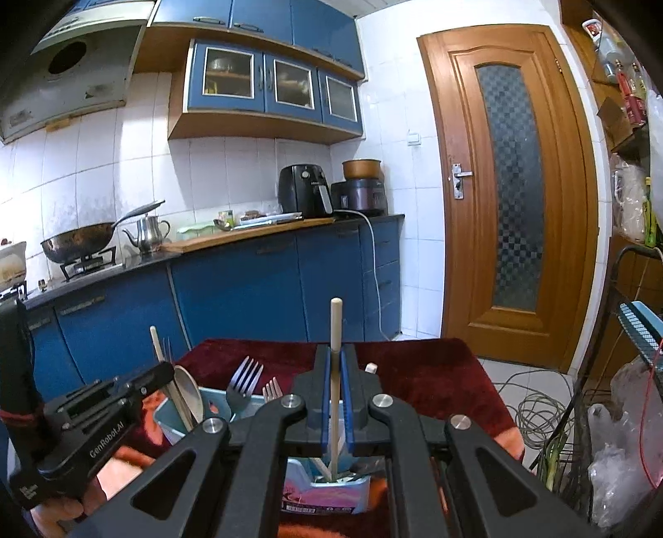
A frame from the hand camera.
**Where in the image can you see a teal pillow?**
I can't answer that: there isn't a teal pillow in the photo.

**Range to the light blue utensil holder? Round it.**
22 cm

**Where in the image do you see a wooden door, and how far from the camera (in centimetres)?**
(510, 195), 92 cm

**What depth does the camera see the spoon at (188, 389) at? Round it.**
20 cm

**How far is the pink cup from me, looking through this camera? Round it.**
I don't see any pink cup in this image.

